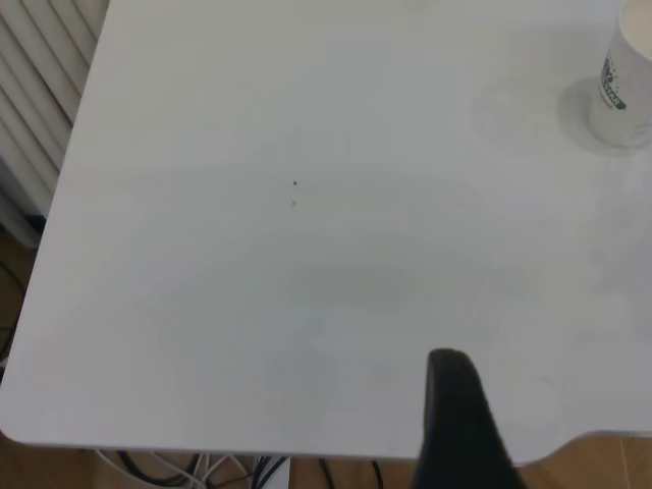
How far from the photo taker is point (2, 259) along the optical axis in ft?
4.595

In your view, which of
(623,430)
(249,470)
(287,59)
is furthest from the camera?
(249,470)

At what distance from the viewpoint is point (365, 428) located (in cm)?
46.1

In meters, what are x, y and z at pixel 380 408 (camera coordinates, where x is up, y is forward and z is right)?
(-0.117, 0.467, 0.036)

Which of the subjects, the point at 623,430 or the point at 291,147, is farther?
the point at 291,147

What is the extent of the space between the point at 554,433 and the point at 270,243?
0.872 feet

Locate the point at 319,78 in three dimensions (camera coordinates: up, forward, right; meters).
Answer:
(0.170, 0.612, -0.013)

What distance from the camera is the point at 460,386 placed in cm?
10.8

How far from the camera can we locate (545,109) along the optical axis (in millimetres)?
583

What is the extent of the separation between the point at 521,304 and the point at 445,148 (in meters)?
0.161

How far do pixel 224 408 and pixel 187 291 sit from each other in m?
0.103

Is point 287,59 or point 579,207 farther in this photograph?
point 287,59

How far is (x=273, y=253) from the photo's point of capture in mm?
528

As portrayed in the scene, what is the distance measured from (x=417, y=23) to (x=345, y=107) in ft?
0.418

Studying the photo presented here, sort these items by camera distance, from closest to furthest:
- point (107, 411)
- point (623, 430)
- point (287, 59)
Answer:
point (623, 430) → point (107, 411) → point (287, 59)

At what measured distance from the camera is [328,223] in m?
0.539

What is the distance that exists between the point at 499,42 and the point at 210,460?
35.56 inches

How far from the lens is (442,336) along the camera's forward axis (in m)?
0.489

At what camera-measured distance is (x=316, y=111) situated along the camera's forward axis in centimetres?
59.4

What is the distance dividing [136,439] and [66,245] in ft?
0.601

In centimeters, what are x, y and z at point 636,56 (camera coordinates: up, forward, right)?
(14.4, 46.2, 22.2)

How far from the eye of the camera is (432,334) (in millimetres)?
490

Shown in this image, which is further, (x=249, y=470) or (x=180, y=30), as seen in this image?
(x=249, y=470)
